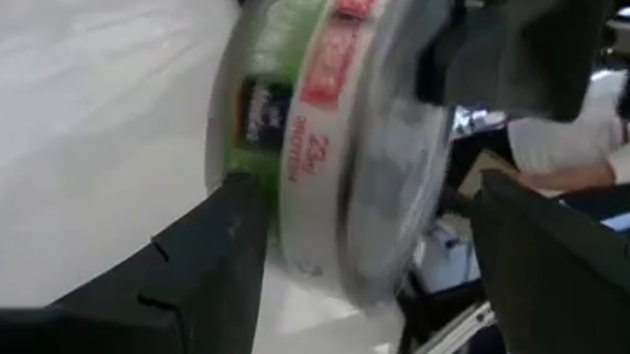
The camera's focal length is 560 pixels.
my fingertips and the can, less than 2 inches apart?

yep

